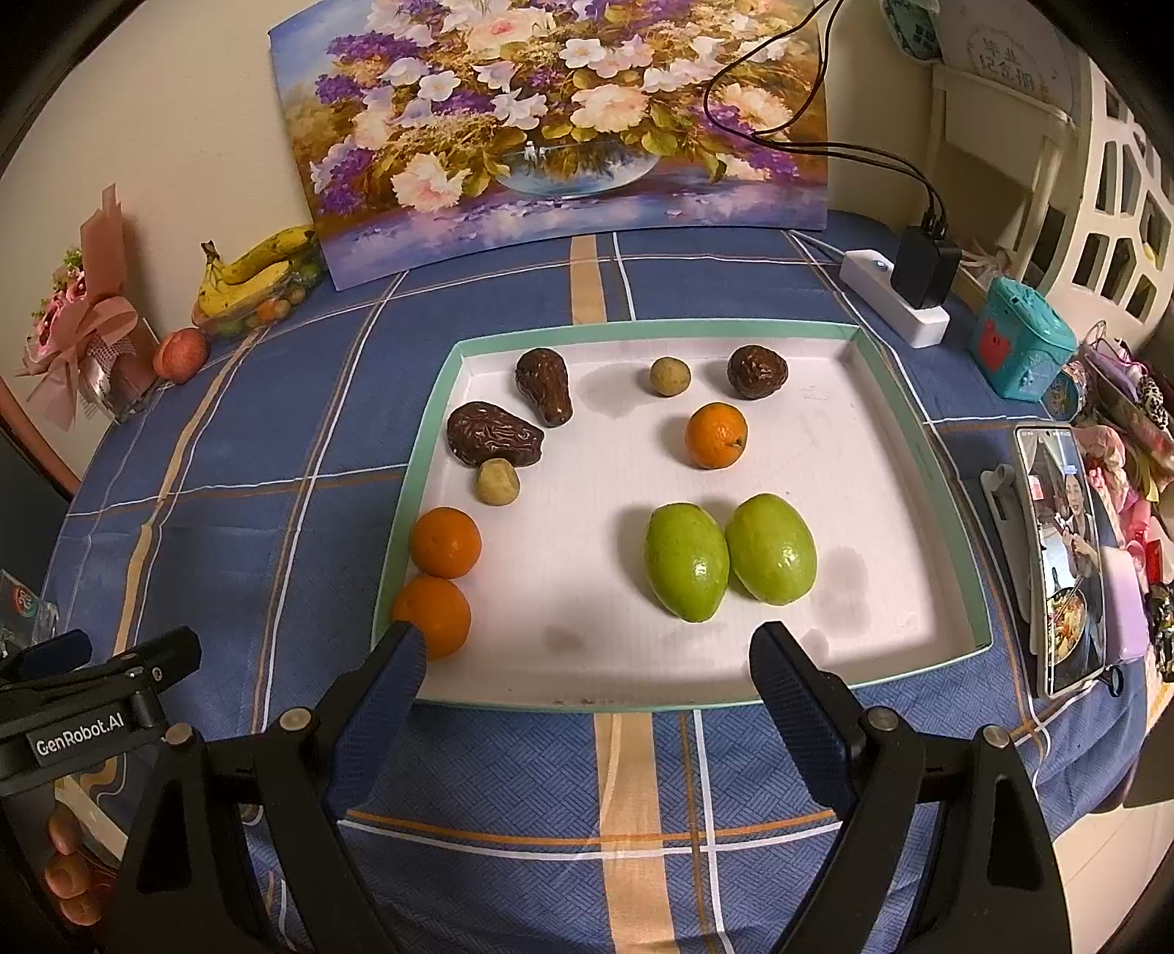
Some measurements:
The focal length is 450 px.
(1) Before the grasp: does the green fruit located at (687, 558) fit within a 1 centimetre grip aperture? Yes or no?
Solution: no
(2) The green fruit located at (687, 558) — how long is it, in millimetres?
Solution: 50 millimetres or so.
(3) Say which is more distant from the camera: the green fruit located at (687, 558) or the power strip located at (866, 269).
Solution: The power strip is the farther one.
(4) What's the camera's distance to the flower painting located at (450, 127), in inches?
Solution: That's 13 inches.
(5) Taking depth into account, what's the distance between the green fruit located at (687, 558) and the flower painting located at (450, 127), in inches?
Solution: About 18 inches, straight-line.
